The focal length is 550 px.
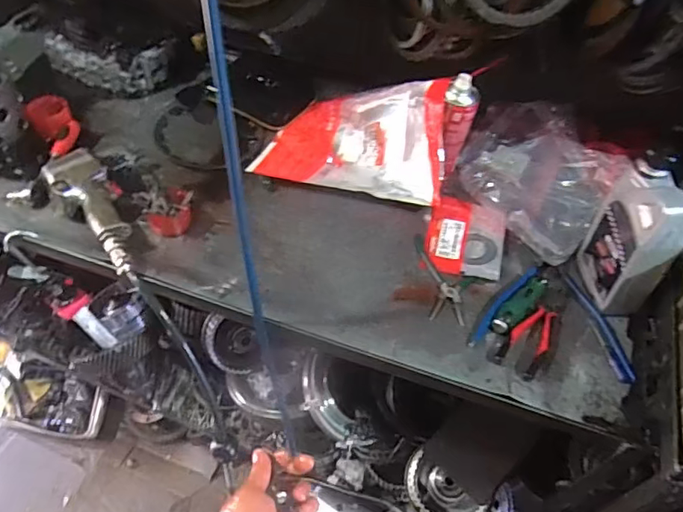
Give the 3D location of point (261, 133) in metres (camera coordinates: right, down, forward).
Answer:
(-0.154, -0.234, 1.047)

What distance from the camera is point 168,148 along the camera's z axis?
0.988 m

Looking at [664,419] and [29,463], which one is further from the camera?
[29,463]

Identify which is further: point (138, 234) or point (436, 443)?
point (436, 443)

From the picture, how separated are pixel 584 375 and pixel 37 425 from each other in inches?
51.98

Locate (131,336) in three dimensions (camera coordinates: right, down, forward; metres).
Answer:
(-0.418, 0.162, 1.089)

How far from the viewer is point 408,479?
956 mm

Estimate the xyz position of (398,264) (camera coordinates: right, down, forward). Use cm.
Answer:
(8.7, 1.3, 83.4)

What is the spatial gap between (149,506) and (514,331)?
1032 millimetres

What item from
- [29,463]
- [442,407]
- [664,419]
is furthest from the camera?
[29,463]

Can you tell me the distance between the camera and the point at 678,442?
0.596 metres

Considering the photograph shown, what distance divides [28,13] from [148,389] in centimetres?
88.7

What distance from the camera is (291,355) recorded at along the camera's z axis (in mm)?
1030

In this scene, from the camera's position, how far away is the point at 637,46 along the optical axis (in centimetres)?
77.7

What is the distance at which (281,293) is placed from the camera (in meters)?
0.779

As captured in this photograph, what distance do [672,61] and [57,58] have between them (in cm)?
109.4

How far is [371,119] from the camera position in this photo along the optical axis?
39.51 inches

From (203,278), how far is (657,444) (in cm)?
62.5

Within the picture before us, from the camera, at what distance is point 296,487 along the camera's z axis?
0.541 m

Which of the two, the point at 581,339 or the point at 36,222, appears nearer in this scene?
the point at 581,339

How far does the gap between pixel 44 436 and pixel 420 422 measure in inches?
39.10

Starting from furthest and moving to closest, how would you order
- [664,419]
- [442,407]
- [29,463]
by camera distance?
[29,463] → [442,407] → [664,419]

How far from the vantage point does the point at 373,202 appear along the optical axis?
0.898 m
